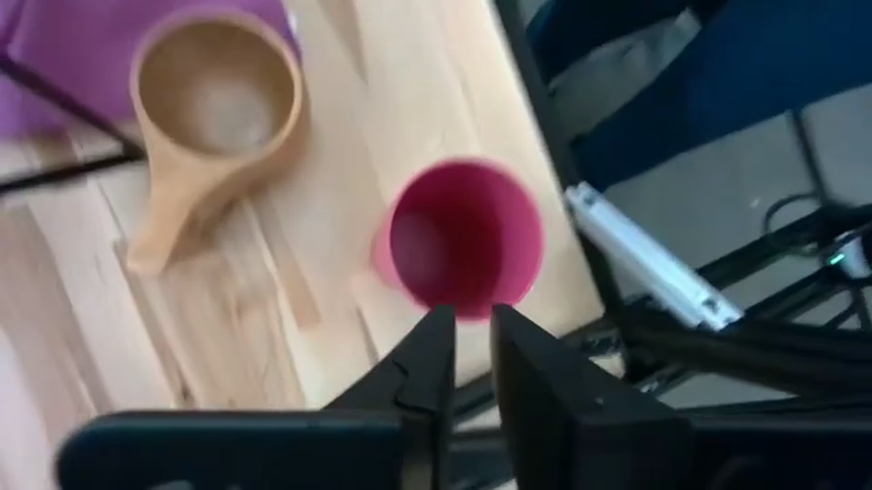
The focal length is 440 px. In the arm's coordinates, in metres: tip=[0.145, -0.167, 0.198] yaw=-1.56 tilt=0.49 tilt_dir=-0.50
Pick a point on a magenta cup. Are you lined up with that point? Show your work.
Magenta cup: pixel (458, 245)
Going straight down, the gripper lands at: (378, 298)
Gap right in the picture ≈ 0.056 m
Gap up in the picture ≈ 0.038 m
Picture right, in the arm's axes = (cos(yaw), sin(yaw)) = (cos(-1.56), sin(-1.56)) = (0.011, -1.000)
Picture up, in the arm's axes = (-sin(yaw), cos(yaw)) = (1.000, 0.011)
Move = gap right × picture right + gap up × picture up = 0.056 × (0.011, -1.000) + 0.038 × (1.000, 0.011) = (0.039, -0.056) m
New position = tip + move = (0.145, -0.167) + (0.039, -0.056) = (0.184, -0.223) m
Distance to move = √(0.039² + (-0.056)²) = 0.068 m
Lined up (within 0.02 m)? 0.068 ≥ 0.02, so no
